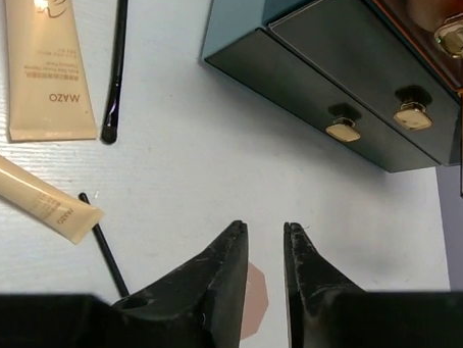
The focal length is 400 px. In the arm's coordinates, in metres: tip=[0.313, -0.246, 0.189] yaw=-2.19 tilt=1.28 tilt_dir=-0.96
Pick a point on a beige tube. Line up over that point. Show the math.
Beige tube: pixel (50, 108)
Spot straight below the gripper: (78, 254)
Error right in the picture: about -0.033 m
Error up in the picture: about 0.091 m
Picture right, in the arm's axes = (cos(yaw), sin(yaw)) = (cos(-2.19), sin(-2.19)) = (-0.580, -0.814)
Picture up, in the arm's axes = (-sin(yaw), cos(yaw)) = (0.814, -0.580)
Move = error right * picture right + error up * picture up = -0.033 * (-0.580, -0.814) + 0.091 * (0.814, -0.580) = (0.093, -0.026) m
Target = tip + move = (0.313, -0.246) + (0.093, -0.026) = (0.406, -0.272) m
Distance to move = sqrt(0.093^2 + (-0.026)^2) = 0.097 m
Lined up before moving (within 0.02 m)? 0.097 >= 0.02, so no
